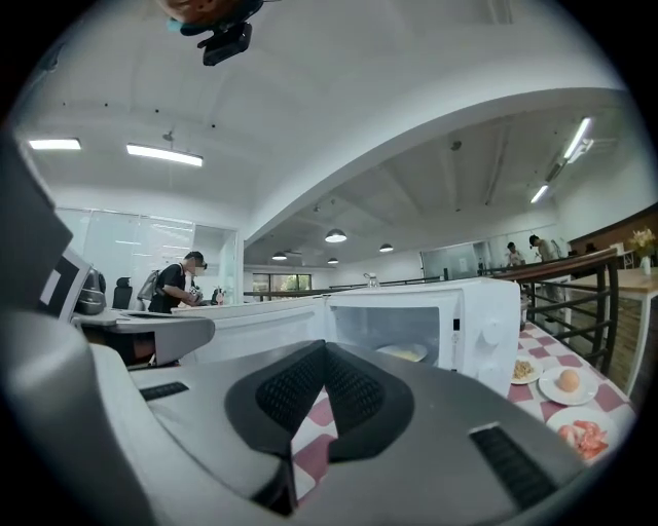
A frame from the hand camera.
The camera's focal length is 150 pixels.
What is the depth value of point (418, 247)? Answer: about 411.8 centimetres
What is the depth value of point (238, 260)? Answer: about 301.8 centimetres
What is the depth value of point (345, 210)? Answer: about 362.1 centimetres
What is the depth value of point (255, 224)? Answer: about 277.3 centimetres
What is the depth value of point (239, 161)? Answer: about 244.7 centimetres
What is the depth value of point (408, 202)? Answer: about 340.3 centimetres
